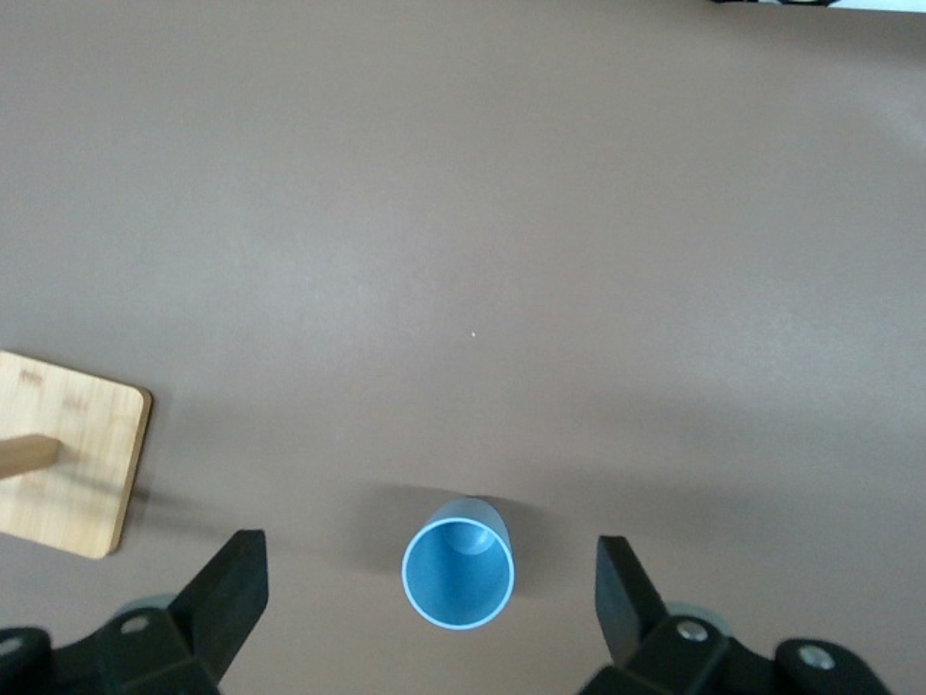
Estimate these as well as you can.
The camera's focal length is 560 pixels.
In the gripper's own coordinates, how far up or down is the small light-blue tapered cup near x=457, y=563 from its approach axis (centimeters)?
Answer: down: 14.4 cm
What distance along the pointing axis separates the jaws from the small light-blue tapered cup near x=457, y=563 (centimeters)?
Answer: approx. 30.2 cm
